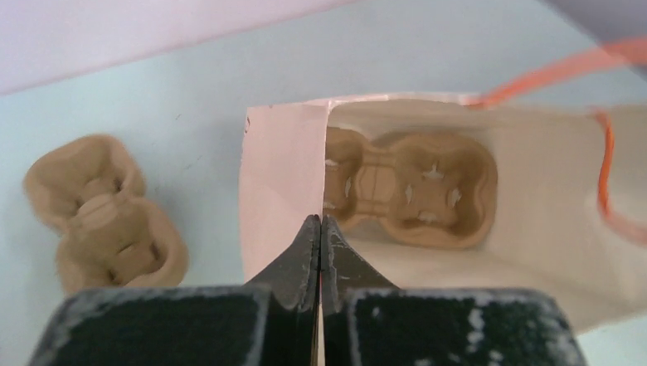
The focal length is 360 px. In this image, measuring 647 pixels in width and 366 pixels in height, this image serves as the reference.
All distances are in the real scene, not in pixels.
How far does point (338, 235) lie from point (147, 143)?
46.4 centimetres

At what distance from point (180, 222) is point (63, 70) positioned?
0.341m

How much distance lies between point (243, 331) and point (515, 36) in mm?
761

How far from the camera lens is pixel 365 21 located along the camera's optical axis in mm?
652

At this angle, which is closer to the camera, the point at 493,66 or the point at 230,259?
the point at 230,259

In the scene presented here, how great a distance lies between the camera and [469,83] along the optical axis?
57.5 centimetres

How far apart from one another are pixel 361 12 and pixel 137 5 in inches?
14.92

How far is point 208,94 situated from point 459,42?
1.447ft

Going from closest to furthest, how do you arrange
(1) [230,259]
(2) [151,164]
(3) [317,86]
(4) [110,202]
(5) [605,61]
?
(4) [110,202]
(1) [230,259]
(2) [151,164]
(3) [317,86]
(5) [605,61]

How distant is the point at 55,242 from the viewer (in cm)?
42.2

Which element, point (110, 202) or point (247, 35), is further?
point (247, 35)

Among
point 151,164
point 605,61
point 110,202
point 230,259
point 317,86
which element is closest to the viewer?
point 110,202

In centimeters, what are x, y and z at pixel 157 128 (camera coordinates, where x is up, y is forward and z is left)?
(7.9, 51.5, 24.1)

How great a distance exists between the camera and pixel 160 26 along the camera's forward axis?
1.859 ft

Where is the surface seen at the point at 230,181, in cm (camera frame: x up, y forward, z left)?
(0.2, 47.1, 12.3)

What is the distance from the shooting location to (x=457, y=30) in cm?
64.5

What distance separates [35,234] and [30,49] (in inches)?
10.94

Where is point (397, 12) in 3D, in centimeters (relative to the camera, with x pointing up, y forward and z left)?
(32.1, 66.8, -14.0)

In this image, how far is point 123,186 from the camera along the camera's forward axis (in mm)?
380

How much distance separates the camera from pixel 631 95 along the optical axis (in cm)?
56.8

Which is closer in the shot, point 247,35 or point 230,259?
point 230,259

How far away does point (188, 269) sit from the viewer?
40.9 cm

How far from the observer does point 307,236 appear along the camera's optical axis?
4.61 inches
